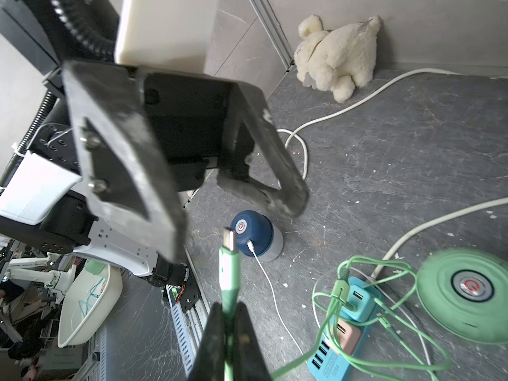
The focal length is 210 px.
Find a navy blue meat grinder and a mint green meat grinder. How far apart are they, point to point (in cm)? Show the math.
Navy blue meat grinder: at (255, 234), depth ≈ 43.2 cm
Mint green meat grinder: at (477, 293), depth ≈ 21.0 cm
Difference in the image plane ≈ 19.6 cm
Depth difference = 43.2 - 21.0 = 22.2 cm
Distance = √(difference in the image plane² + depth difference²) = √(19.6² + 22.2²) = 29.6 cm
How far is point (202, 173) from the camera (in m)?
0.16
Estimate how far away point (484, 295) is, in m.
0.21
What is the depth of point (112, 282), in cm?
83.7
